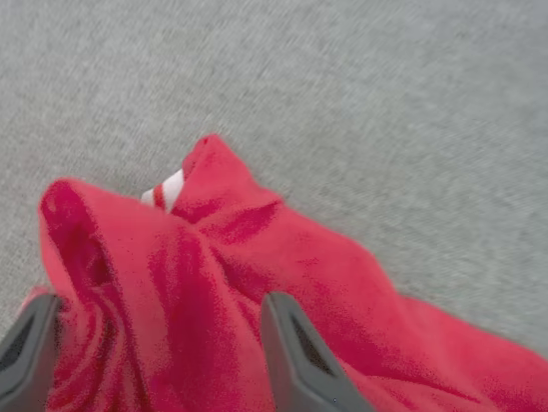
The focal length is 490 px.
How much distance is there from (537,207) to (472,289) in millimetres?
34

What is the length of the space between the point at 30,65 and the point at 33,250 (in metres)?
0.08

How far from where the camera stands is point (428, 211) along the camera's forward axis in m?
0.17

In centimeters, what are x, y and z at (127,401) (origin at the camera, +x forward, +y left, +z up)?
(12.0, 3.7, -5.0)

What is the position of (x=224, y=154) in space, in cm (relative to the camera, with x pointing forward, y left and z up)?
(16.5, 1.7, 1.7)

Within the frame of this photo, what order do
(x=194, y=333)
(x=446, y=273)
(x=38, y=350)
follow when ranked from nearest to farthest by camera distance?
(x=38, y=350) → (x=194, y=333) → (x=446, y=273)

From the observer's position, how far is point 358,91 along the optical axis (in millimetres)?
185

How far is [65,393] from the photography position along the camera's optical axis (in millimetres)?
116

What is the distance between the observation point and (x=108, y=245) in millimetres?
119

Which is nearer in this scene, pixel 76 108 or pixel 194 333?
pixel 194 333

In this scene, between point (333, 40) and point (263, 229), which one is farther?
point (333, 40)

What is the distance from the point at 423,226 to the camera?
167mm

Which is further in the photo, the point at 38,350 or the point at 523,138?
the point at 523,138

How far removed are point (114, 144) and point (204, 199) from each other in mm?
51

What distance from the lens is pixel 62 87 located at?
181 millimetres

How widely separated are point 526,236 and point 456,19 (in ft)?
0.28

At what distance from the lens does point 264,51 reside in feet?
0.62

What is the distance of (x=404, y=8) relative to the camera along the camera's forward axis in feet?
0.66

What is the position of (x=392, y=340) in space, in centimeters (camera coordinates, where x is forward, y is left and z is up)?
(13.6, -2.9, -3.4)

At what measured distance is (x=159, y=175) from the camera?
0.17 m

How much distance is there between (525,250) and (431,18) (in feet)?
0.29

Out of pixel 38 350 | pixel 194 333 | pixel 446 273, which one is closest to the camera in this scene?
pixel 38 350
